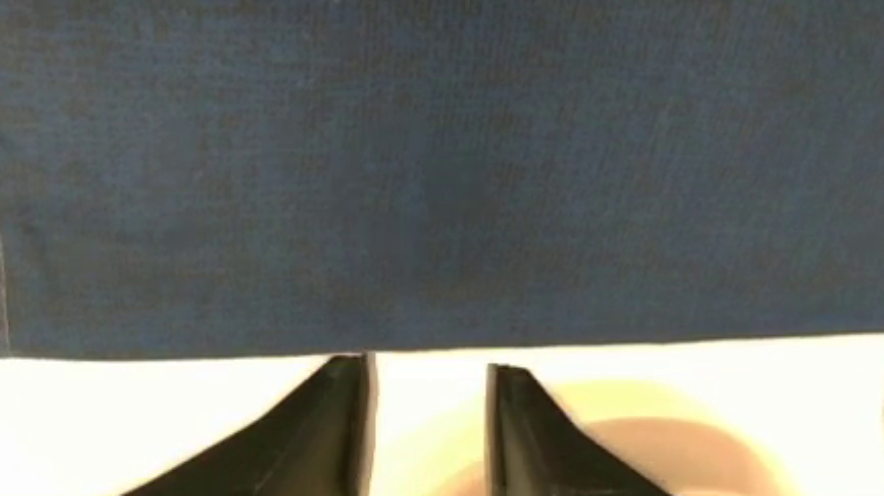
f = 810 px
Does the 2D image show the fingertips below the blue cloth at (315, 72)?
yes
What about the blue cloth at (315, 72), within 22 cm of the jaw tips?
yes
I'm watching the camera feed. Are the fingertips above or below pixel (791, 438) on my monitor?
above
